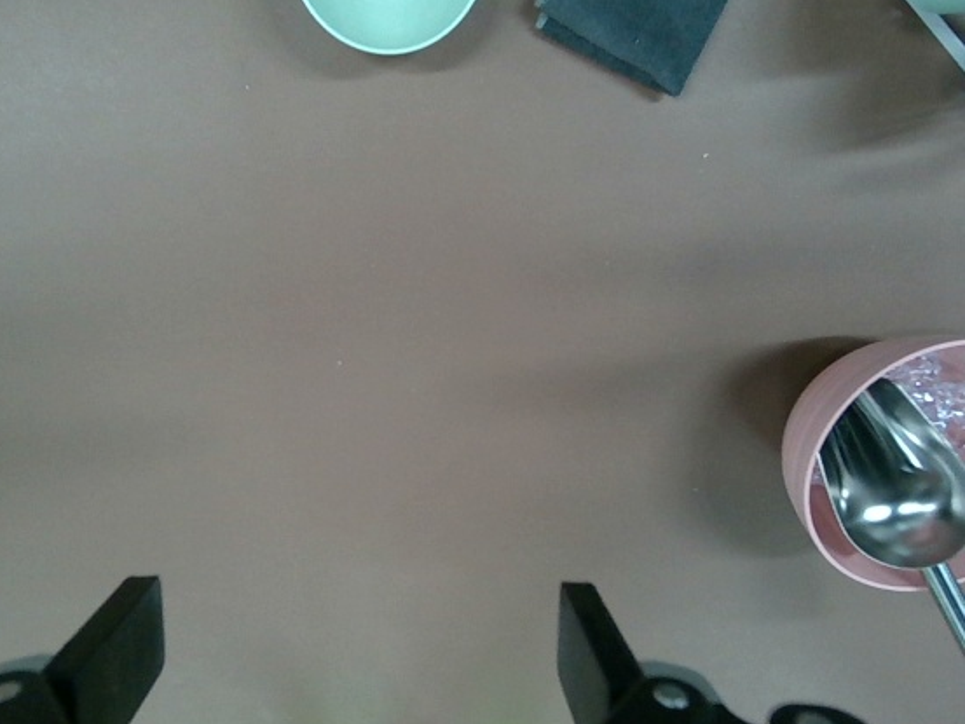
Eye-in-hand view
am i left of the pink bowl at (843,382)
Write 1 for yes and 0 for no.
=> 1
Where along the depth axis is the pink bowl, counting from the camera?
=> 47.6 centimeters, roughly.
